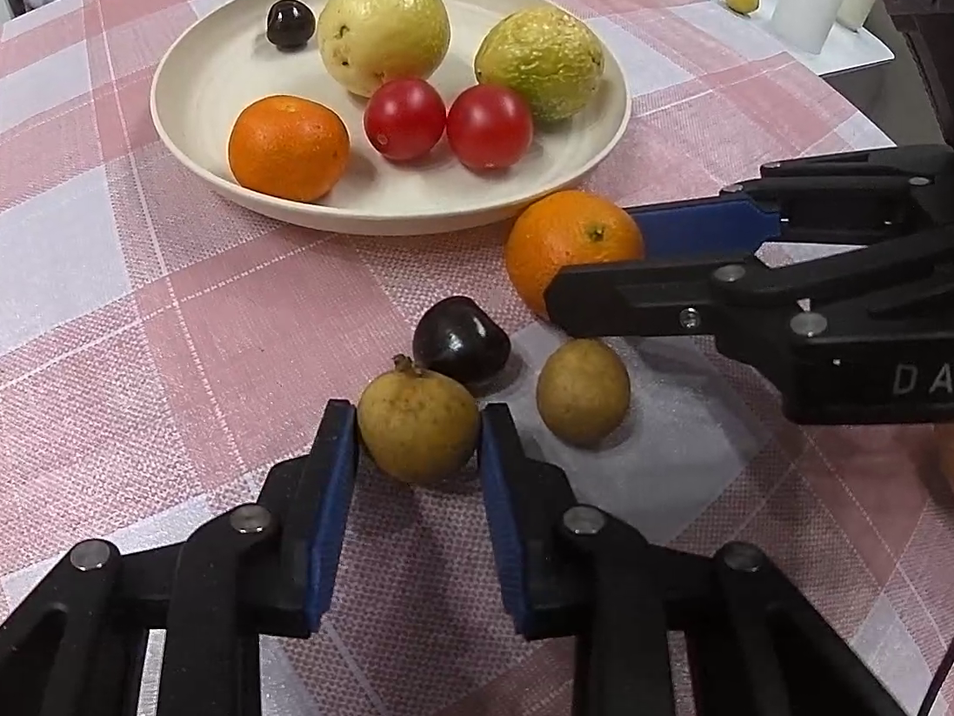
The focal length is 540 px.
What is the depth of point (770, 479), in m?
0.13
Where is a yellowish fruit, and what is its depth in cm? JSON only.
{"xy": [583, 383], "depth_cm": 12.5}
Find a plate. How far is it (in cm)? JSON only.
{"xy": [225, 64], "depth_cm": 22.5}
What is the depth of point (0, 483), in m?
0.11
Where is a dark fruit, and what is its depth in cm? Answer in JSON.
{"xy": [457, 339], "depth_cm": 13.3}
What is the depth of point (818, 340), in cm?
7.0
